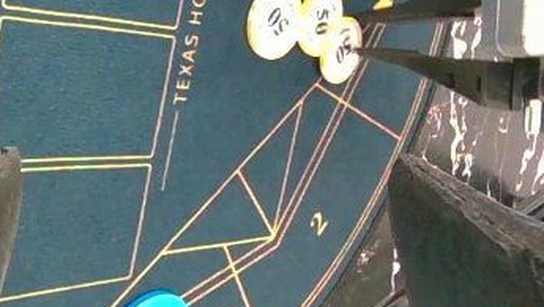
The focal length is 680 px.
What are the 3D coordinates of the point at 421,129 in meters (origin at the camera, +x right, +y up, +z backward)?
(0.108, 0.018, -0.507)

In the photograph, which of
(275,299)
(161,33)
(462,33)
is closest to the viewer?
(161,33)

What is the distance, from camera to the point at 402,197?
14.3 centimetres

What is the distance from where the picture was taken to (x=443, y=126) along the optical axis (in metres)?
0.537

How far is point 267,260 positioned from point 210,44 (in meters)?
0.148

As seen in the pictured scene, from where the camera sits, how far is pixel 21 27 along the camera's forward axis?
25.8 centimetres

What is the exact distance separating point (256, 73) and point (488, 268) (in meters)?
0.271

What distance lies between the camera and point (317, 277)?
0.465 m

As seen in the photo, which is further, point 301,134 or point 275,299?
point 275,299

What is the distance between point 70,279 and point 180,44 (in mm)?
121

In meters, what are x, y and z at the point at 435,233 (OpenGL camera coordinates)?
(0.028, -0.014, -0.123)

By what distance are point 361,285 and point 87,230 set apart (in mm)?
261

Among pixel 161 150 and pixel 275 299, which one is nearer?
pixel 161 150

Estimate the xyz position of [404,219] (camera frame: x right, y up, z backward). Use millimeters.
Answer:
(26, -13, -142)

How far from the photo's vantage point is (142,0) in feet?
0.973

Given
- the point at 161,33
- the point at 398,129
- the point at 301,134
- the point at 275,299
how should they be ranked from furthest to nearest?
1. the point at 398,129
2. the point at 275,299
3. the point at 301,134
4. the point at 161,33

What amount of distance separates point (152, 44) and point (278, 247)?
0.550 feet

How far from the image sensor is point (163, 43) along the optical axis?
1.023 ft

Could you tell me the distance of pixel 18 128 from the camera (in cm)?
27.2

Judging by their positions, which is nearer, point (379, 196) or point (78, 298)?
point (78, 298)

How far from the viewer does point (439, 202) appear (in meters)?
0.122

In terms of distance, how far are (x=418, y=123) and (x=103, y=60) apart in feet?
0.905

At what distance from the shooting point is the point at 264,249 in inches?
16.29
